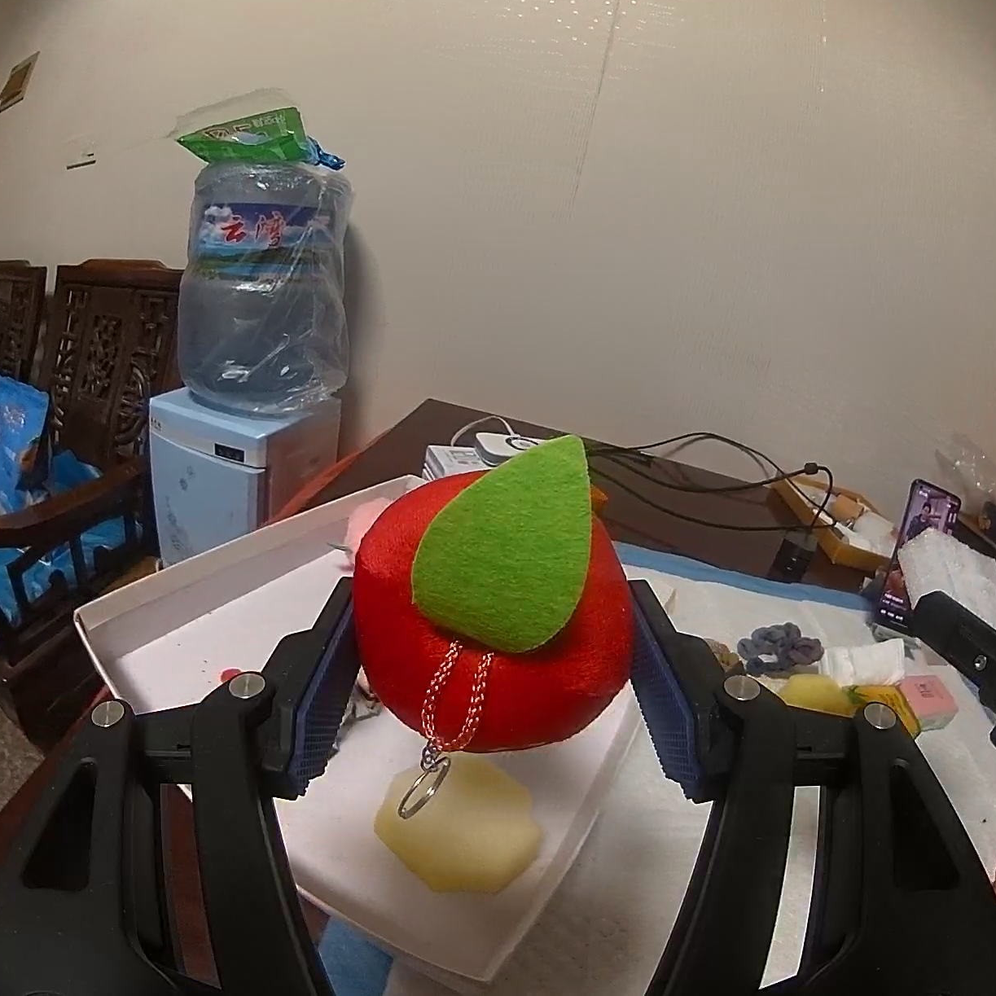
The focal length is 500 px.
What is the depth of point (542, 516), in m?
0.09
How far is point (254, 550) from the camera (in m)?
0.30
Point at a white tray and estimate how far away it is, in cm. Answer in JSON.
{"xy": [160, 641], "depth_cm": 23.5}
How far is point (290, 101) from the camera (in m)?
0.49
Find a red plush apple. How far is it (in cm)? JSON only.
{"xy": [545, 692], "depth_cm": 8.8}
